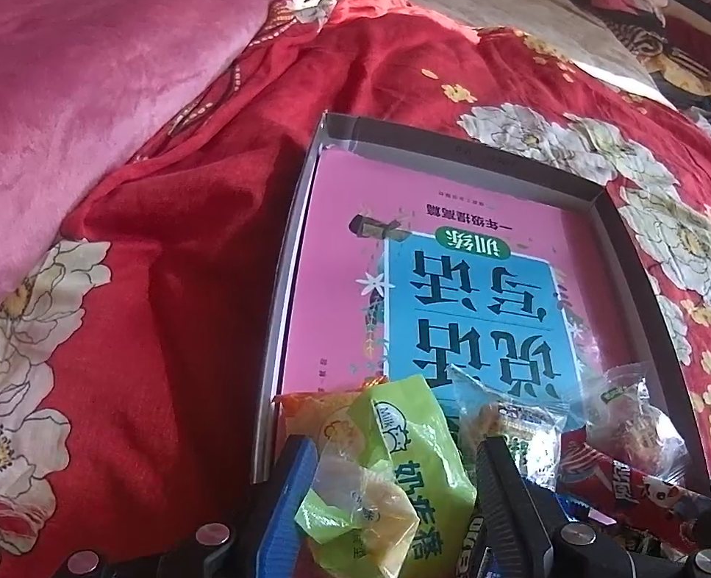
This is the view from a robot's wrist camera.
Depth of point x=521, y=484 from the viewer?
about 85 mm
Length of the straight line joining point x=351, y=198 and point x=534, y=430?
about 175 mm
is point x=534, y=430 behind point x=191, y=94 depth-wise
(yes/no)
no
